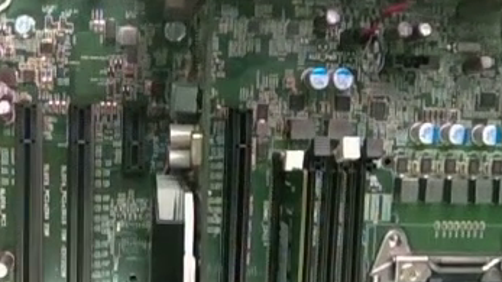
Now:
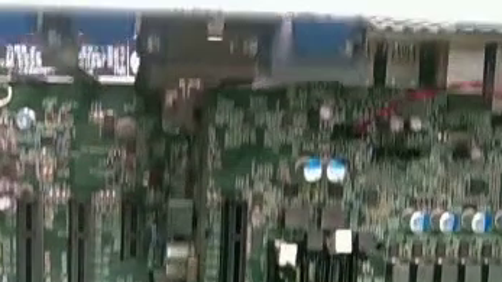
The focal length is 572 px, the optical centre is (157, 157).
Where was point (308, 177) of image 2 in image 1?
[315, 85]
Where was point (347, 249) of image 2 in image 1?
[355, 155]
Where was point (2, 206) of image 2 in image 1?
[0, 110]
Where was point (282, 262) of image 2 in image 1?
[289, 168]
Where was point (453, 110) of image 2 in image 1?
[462, 21]
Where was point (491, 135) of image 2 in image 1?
[501, 46]
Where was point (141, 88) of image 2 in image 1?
out of view
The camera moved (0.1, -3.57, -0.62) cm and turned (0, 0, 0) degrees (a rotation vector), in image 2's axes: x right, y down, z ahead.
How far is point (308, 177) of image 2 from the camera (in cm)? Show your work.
Match in image 1: (315, 85)
Lens distortion: small
Without the rotation = (315, 85) rotated by (0, 0, 0) degrees = (315, 85)
Disparity in y = 85 − 177 = -92 px
Pixels from centre = 85 − 157 = -72 px
Depth = (focal length × move down − pixels from centre × move ahead) / disparity = (572 × (-3.57) − (-72) × (-0.62)) / (-92) = (-2042.04 − 44.64) / (-92) = -2086.68 / (-92) = 22.7 cm
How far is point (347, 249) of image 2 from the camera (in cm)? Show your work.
Match in image 1: (355, 155)
Lens distortion: small
Without the rotation = (355, 155) rotated by (0, 0, 0) degrees = (355, 155)
Disparity in y = 155 − 249 = -94 px
Pixels from centre = 155 − 157 = -2 px
Depth = (focal length × move down − pixels from centre × move ahead) / disparity = (572 × (-3.57) − (-2) × (-0.62)) / (-94) = (-2042.04 − 1.24) / (-94) = -2043.28 / (-94) = 21.7 cm
